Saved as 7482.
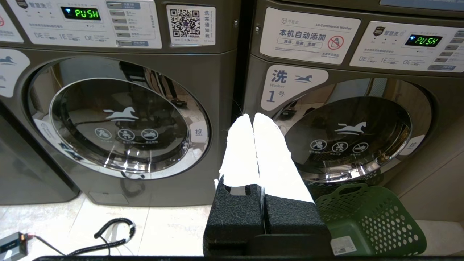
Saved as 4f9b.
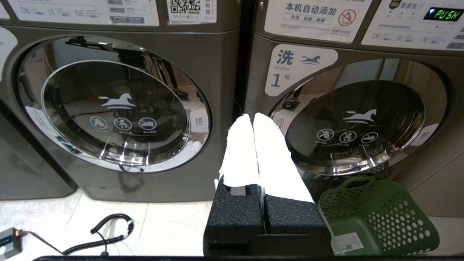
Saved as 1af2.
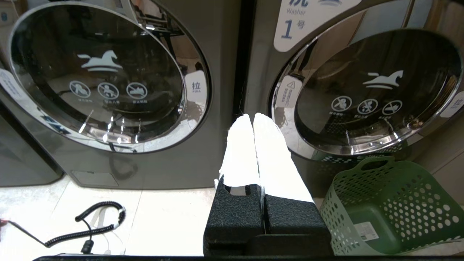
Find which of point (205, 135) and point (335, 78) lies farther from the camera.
Point (205, 135)
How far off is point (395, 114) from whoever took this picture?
680 millimetres
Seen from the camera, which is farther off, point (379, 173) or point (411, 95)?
Point (379, 173)
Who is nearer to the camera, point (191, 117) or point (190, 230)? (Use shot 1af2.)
Point (191, 117)
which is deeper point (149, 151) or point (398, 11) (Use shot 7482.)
Point (149, 151)
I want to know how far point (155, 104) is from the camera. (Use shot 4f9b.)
685 millimetres
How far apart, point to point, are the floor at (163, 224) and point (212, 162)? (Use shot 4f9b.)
419 millimetres
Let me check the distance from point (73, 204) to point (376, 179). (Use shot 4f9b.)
1346 millimetres
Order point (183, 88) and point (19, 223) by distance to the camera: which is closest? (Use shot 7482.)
Point (183, 88)
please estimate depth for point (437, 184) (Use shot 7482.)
951 millimetres
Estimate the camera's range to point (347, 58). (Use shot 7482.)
536 millimetres
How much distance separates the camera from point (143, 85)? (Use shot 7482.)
627 millimetres
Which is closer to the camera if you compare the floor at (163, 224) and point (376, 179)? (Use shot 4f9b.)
Point (376, 179)
